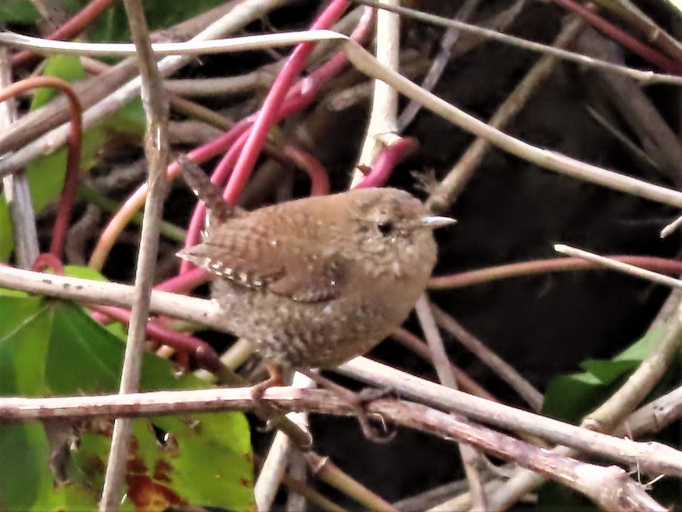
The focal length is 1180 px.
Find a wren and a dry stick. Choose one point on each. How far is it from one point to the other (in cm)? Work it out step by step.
Wren: at (316, 269), depth ≈ 31.2 cm
Dry stick: at (502, 118), depth ≈ 40.2 cm
Offset in the image plane ≈ 8.0 cm
Depth offset = 40.2 - 31.2 = 9.0 cm
Distance = √(offset in the image plane² + depth offset²) = √(8.0² + 9.0²) = 12.0 cm
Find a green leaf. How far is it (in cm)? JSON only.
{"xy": [594, 381], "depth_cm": 35.9}
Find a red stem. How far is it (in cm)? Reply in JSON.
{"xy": [388, 162], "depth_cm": 35.6}
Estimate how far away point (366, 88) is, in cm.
41.1
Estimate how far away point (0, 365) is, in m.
0.33
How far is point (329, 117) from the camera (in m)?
0.43
